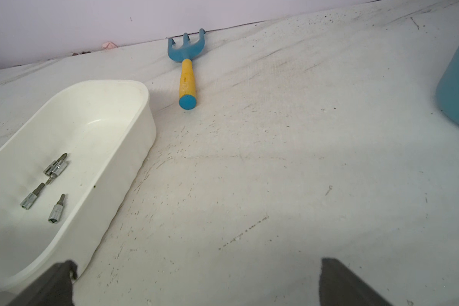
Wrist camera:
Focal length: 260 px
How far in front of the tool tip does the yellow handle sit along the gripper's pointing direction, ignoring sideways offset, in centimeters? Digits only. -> 29.4
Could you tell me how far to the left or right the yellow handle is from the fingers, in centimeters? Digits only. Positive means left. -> 1.0
